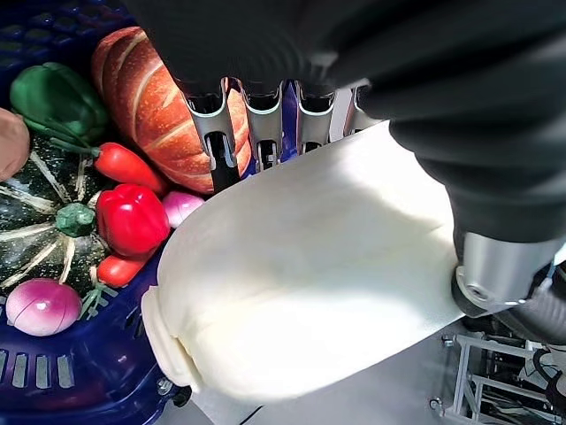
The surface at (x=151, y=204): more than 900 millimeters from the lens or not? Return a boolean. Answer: False
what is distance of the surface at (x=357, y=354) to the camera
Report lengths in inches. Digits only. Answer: 3.8
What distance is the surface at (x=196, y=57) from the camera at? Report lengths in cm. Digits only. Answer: 6.8
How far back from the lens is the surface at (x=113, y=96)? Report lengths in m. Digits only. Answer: 0.310
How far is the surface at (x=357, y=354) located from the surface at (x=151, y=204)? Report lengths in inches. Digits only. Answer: 13.2
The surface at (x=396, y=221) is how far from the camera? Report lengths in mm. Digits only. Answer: 98
